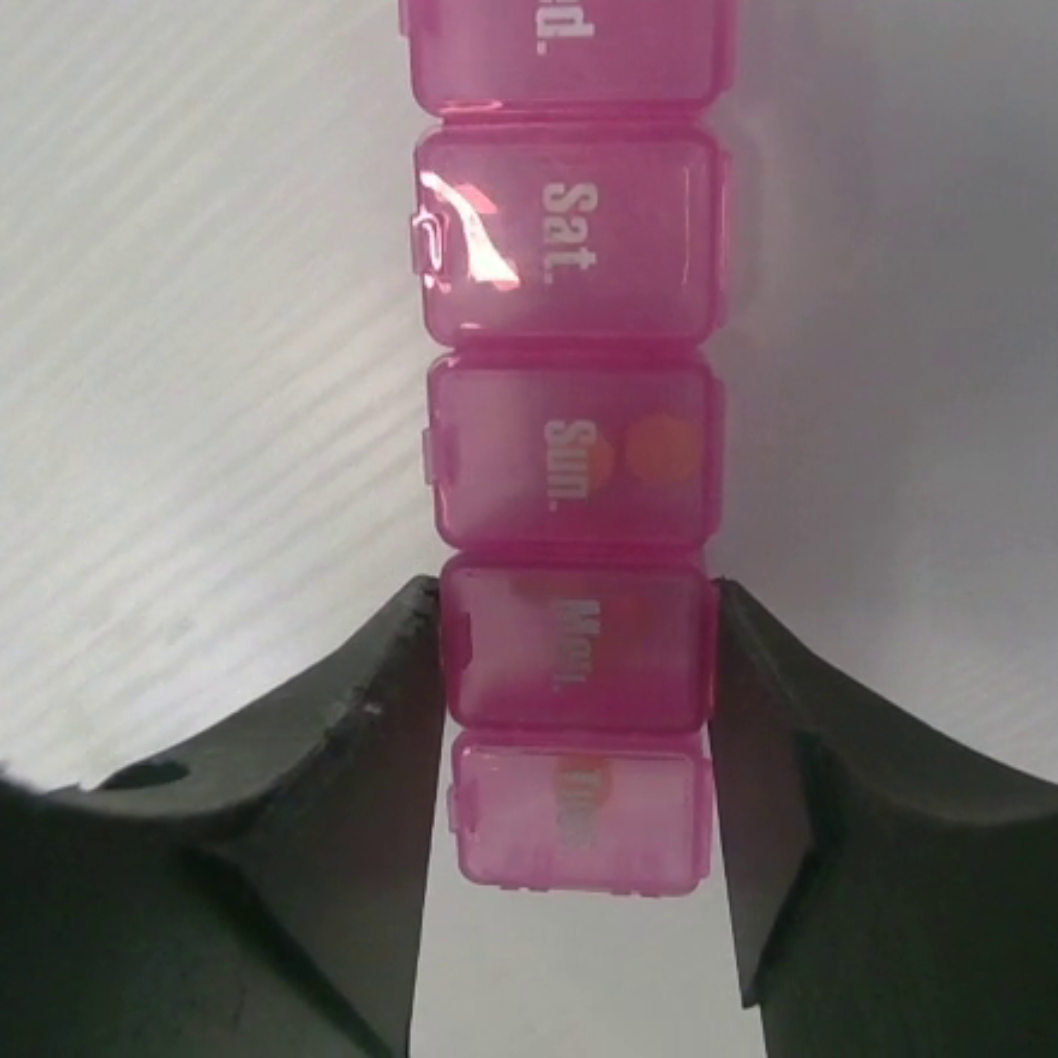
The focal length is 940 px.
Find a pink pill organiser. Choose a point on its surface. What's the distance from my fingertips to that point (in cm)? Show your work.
Where the fingertips would meet: at (580, 599), depth ~ 14.9 cm
Pink pill organiser: at (533, 8), depth ~ 11.2 cm
Forward = object depth - fingertip depth = 11.2 - 14.9 = -3.7 cm
Right of the fingertips ~ -0.5 cm
Down from the fingertips ~ -7.6 cm
Distance = sqrt(forward**2 + right**2 + down**2) = sqrt((-3.7)**2 + (-0.5)**2 + (-7.6)**2) = 8.5 cm
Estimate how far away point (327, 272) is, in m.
0.151
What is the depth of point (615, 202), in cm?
11.8
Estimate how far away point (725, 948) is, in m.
0.184
